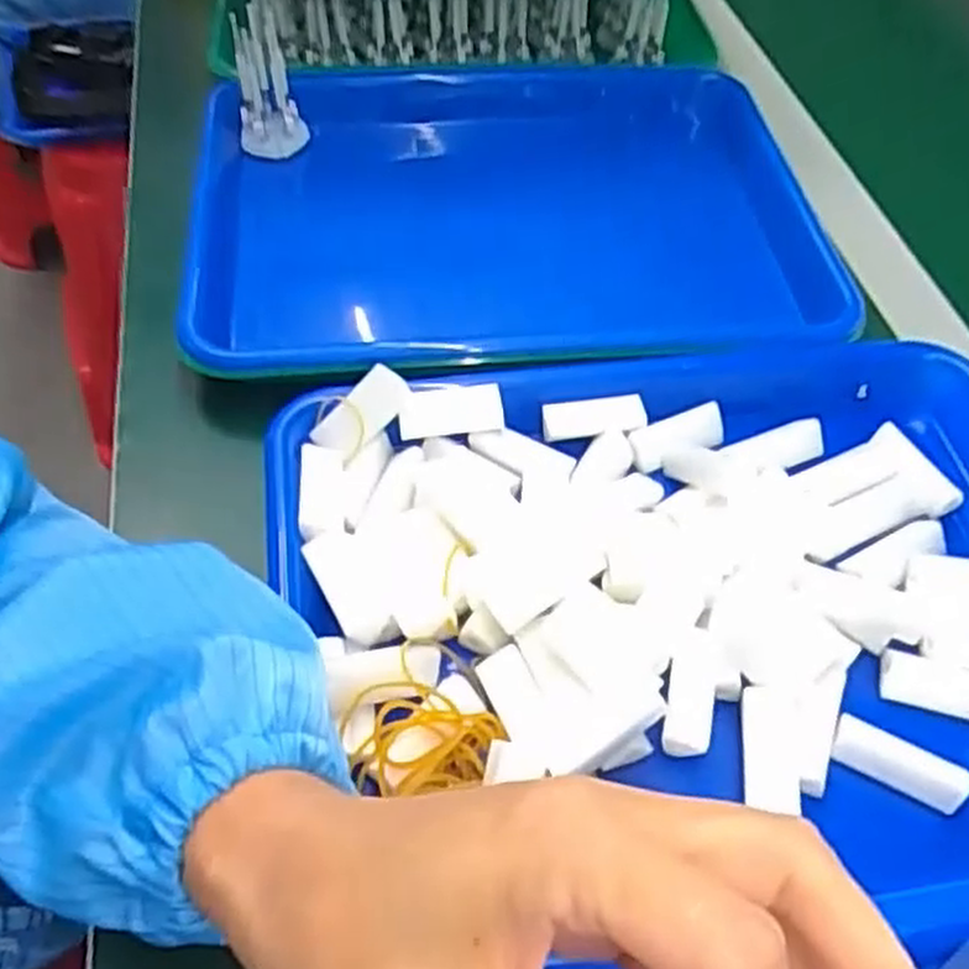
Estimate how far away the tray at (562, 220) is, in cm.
52.4
